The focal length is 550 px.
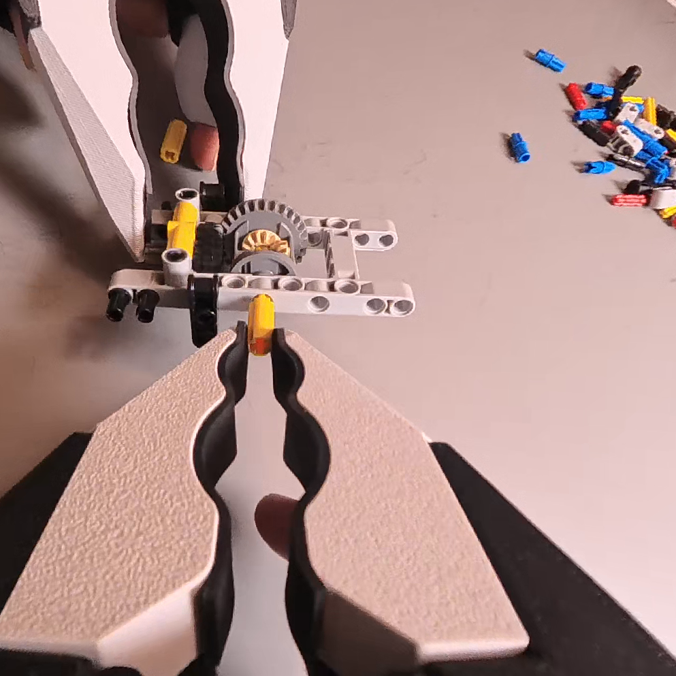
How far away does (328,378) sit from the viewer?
0.368 ft

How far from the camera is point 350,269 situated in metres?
0.164

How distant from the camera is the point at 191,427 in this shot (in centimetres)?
9.3

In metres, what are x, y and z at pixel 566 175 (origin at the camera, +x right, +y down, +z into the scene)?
(0.101, -0.072, 0.276)

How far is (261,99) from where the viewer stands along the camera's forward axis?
17.5cm

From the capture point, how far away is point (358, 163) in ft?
0.789

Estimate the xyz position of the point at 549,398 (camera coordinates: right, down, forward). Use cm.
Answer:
(7.5, 2.4, 21.1)

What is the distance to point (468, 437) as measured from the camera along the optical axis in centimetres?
19.3

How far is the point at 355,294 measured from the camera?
15.7 cm

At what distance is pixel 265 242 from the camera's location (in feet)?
0.539

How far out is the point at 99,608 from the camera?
6.1 centimetres
